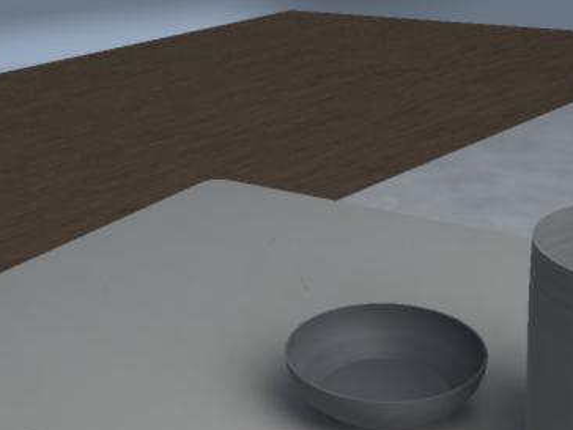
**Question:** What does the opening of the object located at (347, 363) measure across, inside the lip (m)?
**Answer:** 0.09

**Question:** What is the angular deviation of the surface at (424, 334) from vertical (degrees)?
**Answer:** 31

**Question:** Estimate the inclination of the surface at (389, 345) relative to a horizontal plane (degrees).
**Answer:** 44

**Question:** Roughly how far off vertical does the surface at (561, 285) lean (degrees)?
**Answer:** 0

